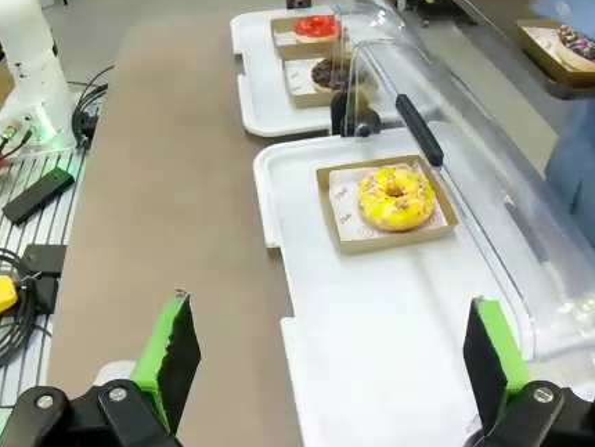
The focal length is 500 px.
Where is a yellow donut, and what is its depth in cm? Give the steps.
Position in the image: (397, 199)
Edge pixels: (359, 199), (433, 199)
Size in the image = 433 - 359 = 74 px
True size: about 9.0 cm
Distance = focal length * true size / size in the image = 500 * 9.0 / 74 = 60.8 cm
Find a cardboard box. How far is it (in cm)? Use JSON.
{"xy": [422, 234], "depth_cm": 56.6}
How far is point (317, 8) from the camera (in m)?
1.057
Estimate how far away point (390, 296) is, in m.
0.520
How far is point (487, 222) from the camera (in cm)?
36.0
